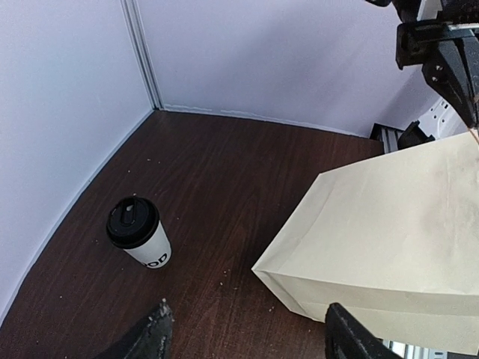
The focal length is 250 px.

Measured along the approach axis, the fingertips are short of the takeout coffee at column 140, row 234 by 20.7 cm.
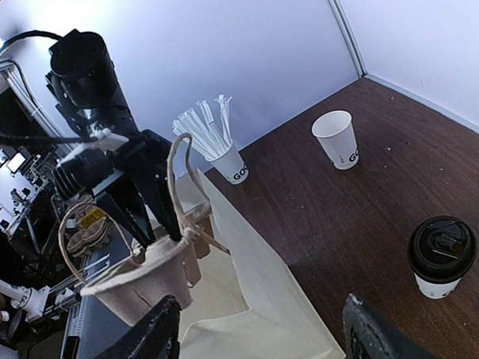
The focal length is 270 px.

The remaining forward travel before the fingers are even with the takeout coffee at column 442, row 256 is 11.9 cm.
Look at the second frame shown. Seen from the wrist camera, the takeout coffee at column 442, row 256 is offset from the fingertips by 20.5 cm right.
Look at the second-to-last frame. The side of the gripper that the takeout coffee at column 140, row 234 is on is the left.
